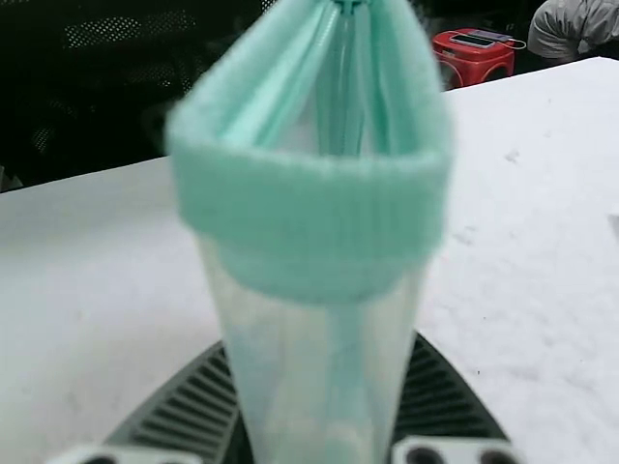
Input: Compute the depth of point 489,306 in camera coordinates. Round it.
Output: I'd say 28 cm.
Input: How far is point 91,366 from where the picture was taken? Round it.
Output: It's 28 cm away.
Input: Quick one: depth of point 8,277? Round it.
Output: Looks like 34 cm.
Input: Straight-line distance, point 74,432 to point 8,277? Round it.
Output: Around 16 cm, point to point.
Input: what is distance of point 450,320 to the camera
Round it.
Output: Around 28 cm.
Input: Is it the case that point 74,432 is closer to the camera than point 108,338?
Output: yes
